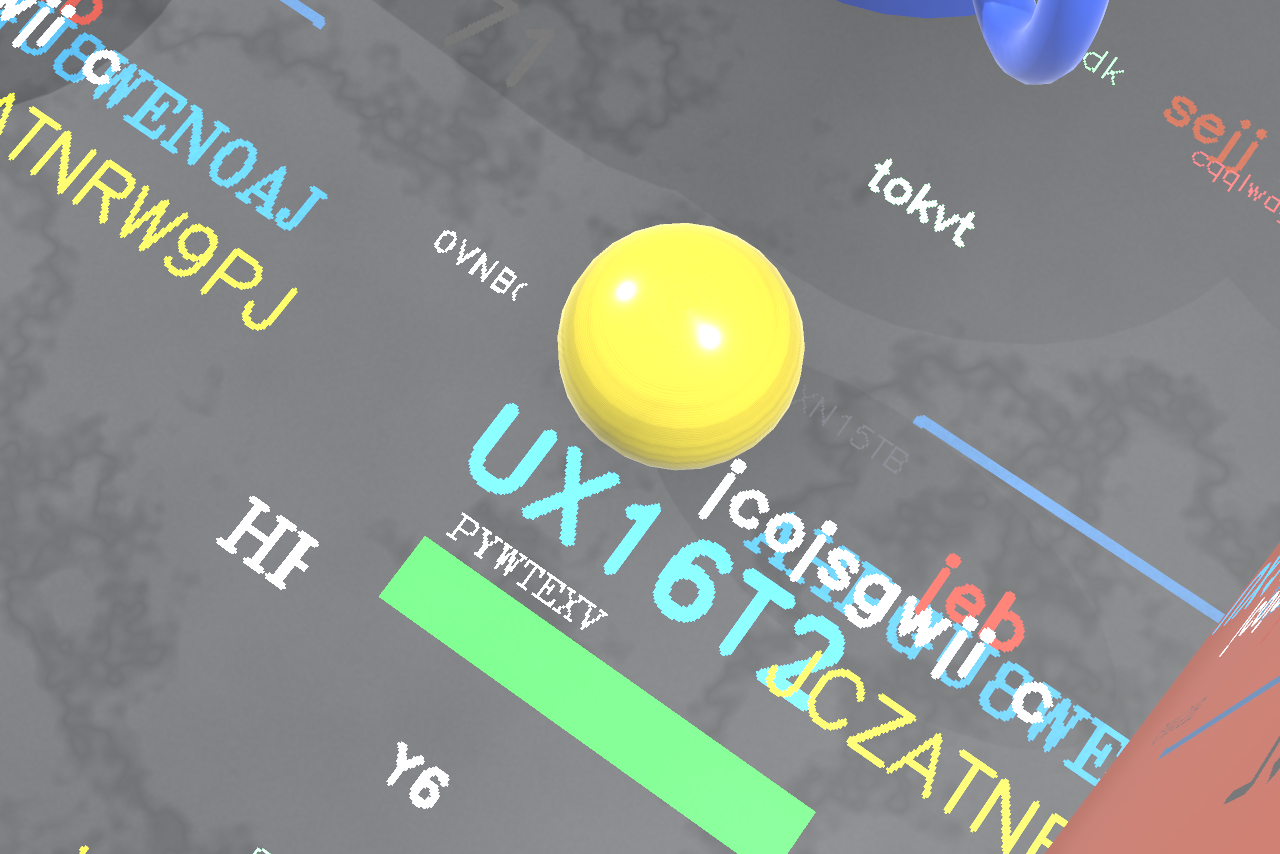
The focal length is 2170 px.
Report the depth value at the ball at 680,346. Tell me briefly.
Somewhere near 33.1 centimetres.
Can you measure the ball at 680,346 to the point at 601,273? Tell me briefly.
Around 1.9 centimetres.
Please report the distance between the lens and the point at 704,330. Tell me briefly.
Approximately 33.2 centimetres.
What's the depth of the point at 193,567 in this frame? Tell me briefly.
Somewhere near 36.1 centimetres.
